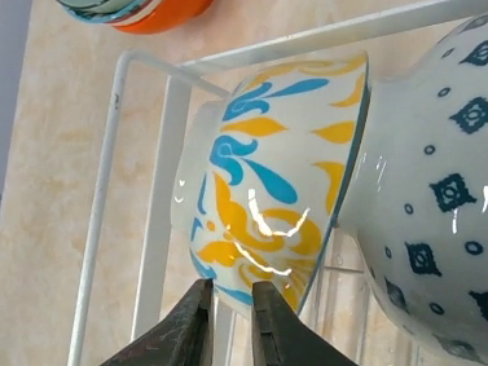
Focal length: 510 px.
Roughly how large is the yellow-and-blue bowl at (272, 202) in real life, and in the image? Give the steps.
Actual size: about 8.8 cm
Edges: (226, 300), (294, 61)
Apparent size = sqrt((294 - 226)^2 + (300 - 61)^2) = 248 px
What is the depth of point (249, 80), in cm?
18.5
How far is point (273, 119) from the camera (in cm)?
16.3
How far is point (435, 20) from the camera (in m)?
0.14
